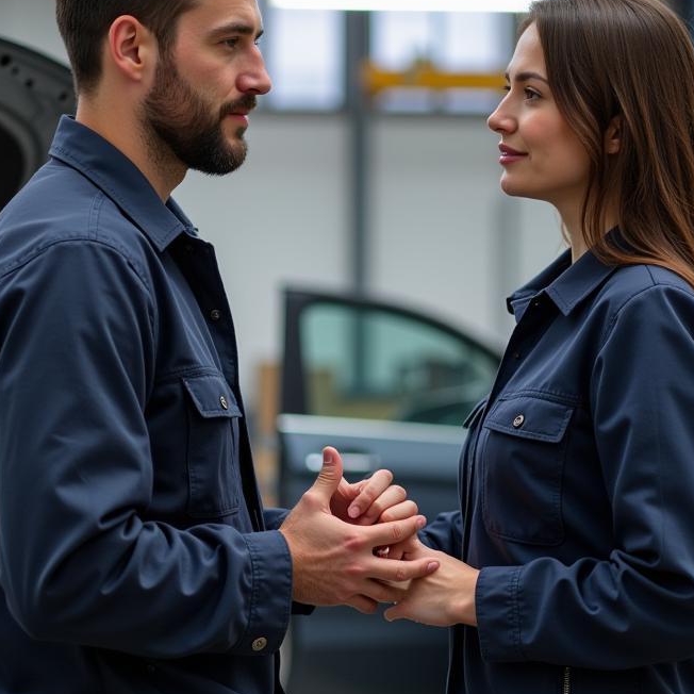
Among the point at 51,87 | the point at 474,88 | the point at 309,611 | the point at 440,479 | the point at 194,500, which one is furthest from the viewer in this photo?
the point at 474,88

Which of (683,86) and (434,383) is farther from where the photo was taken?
(434,383)

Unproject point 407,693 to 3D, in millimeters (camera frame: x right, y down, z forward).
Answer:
(187, 1077, 4872)

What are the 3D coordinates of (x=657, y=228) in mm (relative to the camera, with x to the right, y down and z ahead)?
(380, -145, 1903)

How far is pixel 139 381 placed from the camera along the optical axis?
65.4 inches

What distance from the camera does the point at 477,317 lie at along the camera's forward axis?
16.0m

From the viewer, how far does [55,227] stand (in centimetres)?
168

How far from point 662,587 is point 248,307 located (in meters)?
13.8

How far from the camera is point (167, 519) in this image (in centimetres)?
173

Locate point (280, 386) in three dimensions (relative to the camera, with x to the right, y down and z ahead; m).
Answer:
(-0.22, 0.13, 5.24)

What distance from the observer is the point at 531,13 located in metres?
2.01

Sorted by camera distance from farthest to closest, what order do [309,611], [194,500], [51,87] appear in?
[51,87] → [309,611] → [194,500]

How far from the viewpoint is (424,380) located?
6.26 meters

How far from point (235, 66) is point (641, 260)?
0.53 metres

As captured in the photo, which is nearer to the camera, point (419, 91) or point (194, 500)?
point (194, 500)

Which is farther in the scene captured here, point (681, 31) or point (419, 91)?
point (419, 91)

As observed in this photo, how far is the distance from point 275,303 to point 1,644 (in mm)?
13847

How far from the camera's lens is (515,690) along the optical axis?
1.82 m

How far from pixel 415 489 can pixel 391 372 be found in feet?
34.2

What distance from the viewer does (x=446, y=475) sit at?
16.6ft

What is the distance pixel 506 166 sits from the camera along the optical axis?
6.66 ft

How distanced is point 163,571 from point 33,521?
0.14 meters

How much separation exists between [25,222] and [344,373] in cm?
1340
